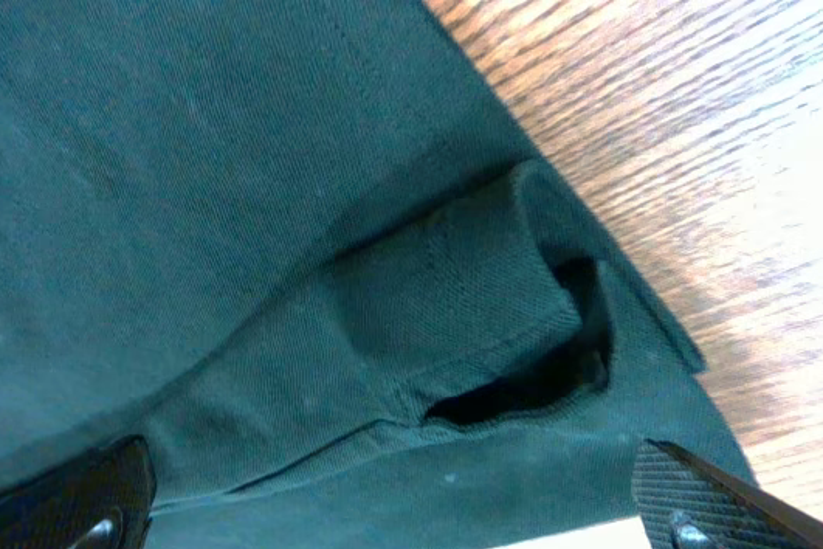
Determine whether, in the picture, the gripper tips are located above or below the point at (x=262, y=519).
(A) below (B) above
B
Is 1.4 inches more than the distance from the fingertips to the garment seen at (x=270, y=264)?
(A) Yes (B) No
B
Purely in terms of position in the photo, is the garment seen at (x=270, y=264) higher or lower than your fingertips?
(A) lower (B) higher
B
